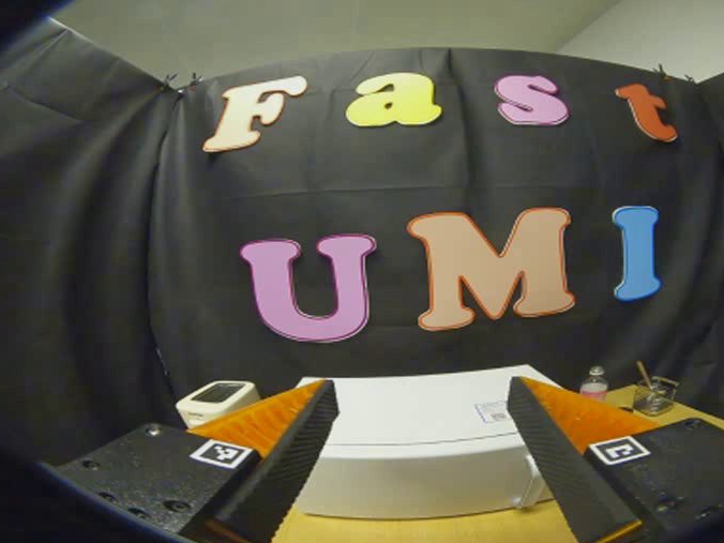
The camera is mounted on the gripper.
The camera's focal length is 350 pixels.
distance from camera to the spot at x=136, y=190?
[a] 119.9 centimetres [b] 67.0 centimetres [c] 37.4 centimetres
[b]
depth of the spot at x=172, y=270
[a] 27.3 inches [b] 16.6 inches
[a]
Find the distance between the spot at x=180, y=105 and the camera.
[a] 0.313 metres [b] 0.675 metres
[b]
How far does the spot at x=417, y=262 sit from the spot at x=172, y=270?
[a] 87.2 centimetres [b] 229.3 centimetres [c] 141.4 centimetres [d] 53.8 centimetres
[d]
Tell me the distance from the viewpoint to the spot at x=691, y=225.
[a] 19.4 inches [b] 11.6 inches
[a]
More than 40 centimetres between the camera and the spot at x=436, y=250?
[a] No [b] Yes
[b]
